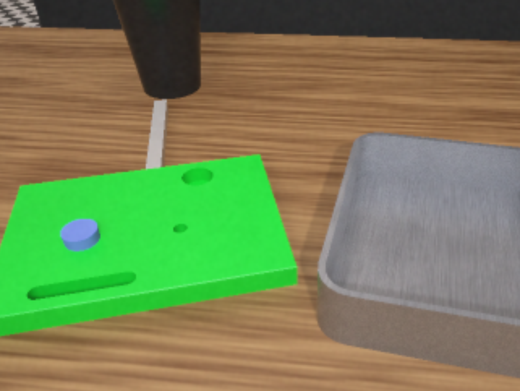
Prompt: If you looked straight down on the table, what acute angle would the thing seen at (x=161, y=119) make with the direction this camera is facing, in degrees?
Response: About 4 deg.

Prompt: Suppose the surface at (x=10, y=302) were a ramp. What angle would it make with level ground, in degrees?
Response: About 0 deg.

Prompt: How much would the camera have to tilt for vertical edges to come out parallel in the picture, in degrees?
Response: About 37 deg.

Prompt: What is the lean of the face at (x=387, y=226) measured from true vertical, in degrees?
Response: About 90 deg.

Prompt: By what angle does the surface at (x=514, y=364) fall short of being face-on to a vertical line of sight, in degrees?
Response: About 90 deg.

